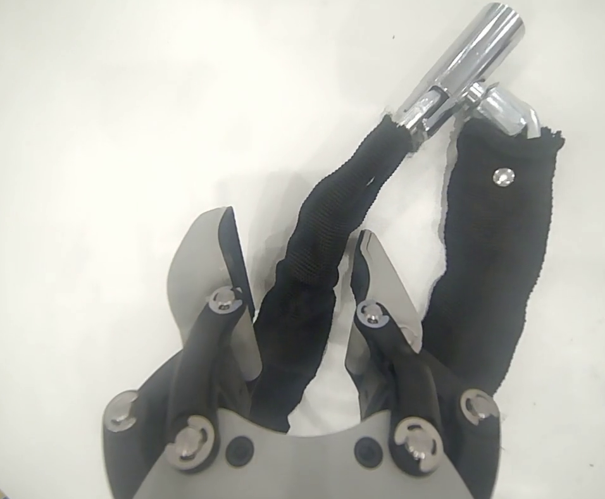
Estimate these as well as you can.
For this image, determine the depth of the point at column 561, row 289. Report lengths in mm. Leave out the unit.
119
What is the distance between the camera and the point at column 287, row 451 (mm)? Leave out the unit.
63
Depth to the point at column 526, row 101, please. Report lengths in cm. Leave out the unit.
11.1
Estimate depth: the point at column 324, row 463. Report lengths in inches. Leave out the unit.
2.4
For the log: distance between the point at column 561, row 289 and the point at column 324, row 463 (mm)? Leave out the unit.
120
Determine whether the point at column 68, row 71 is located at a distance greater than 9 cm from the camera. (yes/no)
yes
